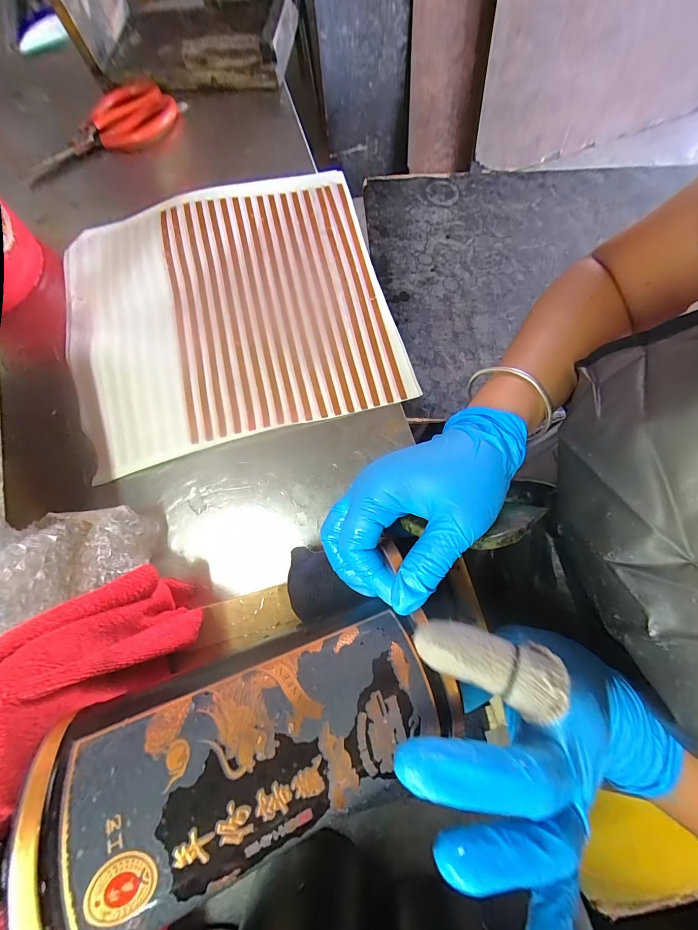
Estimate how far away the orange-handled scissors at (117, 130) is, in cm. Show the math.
Edge pixels: (36, 165), (184, 111)
True size across the line of sight ≈ 18.7 cm
Size in pixels = √((184 - 36)² + (165 - 111)²) = 158 px
Focal length ≈ 340 px
Distance from the camera = focal length × true size / size in pixels = 340 × 18.7 / 158 = 40.2 cm
